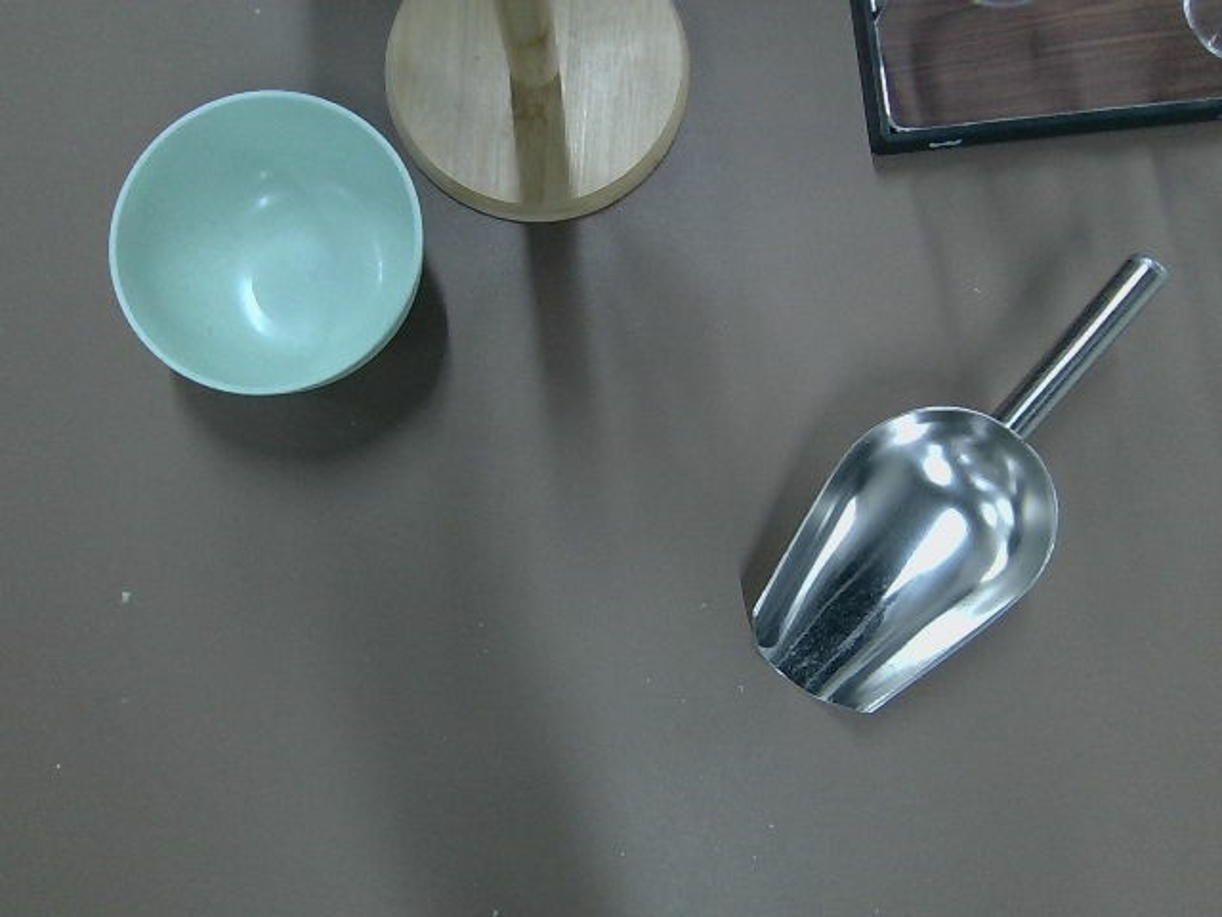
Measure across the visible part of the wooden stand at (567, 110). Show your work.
True span ≈ 14.2 cm
Opposite edges: (392, 110), (682, 110)
Span in pixels = 682 - 392 = 290 px
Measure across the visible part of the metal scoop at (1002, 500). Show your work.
True span ≈ 8.3 cm
Opposite edges: (913, 411), (1051, 549)
Span in pixels = √((1051 - 913)² + (549 - 411)²) = 195 px
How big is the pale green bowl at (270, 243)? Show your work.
True span ≈ 13.2 cm
Opposite edges: (109, 241), (421, 241)
Span in pixels = 421 - 109 = 312 px
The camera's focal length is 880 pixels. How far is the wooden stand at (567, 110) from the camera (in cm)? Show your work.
Distance = focal length × true span / span in pixels = 880 × 14.2 / 290 = 43.1 cm
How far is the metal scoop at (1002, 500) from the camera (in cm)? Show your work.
Distance = focal length × true span / span in pixels = 880 × 8.3 / 195 = 37.5 cm
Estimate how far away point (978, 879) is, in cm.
40.7
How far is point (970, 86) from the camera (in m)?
0.435
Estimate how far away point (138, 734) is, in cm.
41.5
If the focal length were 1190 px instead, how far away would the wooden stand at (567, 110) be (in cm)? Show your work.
Distance = focal length × true span / span in pixels = 1190 × 14.2 / 290 = 58.3 cm
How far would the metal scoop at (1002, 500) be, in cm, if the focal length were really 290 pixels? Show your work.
Distance = focal length × true span / span in pixels = 290 × 8.3 / 195 = 12.3 cm
